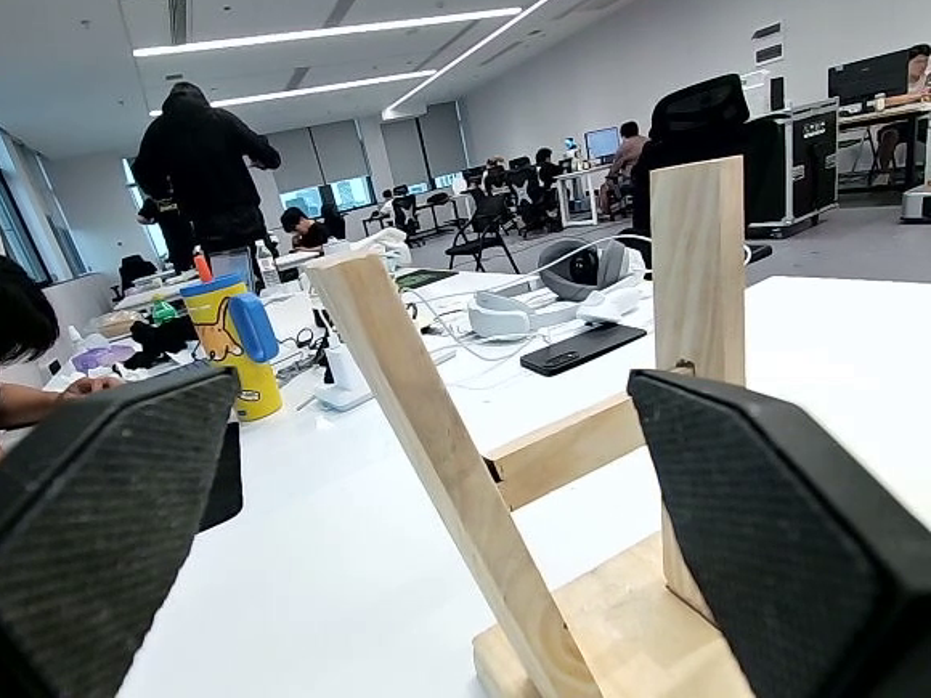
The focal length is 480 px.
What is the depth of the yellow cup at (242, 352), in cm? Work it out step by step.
Real span ≈ 20.6 cm
Edges: (213, 279), (267, 415)
Span in pixels = √((267 - 213)² + (415 - 279)²) = 146 px
Depth = focal length × real span / span in pixels = 480 × 20.6 / 146 = 67.7 cm
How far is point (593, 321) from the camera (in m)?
0.720
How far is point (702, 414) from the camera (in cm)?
7.0
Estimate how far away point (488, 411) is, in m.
0.555
